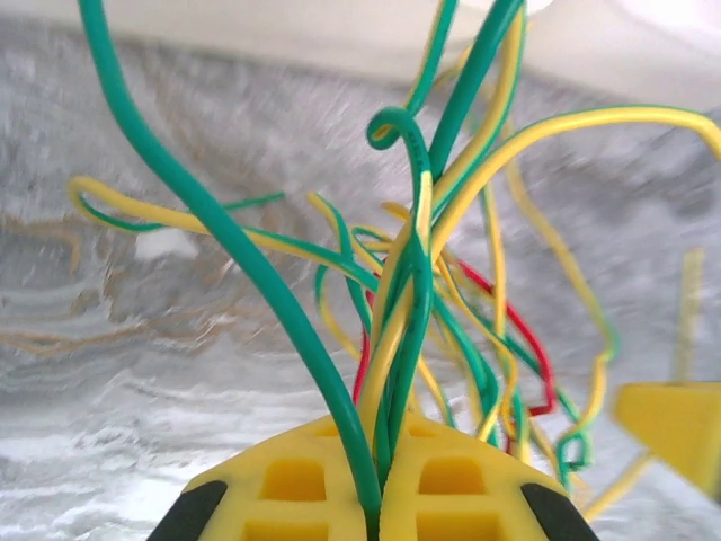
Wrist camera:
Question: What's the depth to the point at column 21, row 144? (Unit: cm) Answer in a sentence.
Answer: Looking through the camera, the point at column 21, row 144 is about 14.9 cm away.

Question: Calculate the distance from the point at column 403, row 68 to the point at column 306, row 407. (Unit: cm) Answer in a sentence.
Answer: The Euclidean distance from the point at column 403, row 68 to the point at column 306, row 407 measures 15.7 cm.

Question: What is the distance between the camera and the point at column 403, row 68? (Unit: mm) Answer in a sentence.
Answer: The point at column 403, row 68 has a depth from the camera of 203 mm.

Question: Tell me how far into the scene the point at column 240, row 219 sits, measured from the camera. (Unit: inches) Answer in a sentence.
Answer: The point at column 240, row 219 lies at roughly 7.1 in from the camera.

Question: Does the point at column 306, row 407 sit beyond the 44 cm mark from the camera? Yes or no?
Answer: no

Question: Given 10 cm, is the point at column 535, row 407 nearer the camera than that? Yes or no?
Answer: no

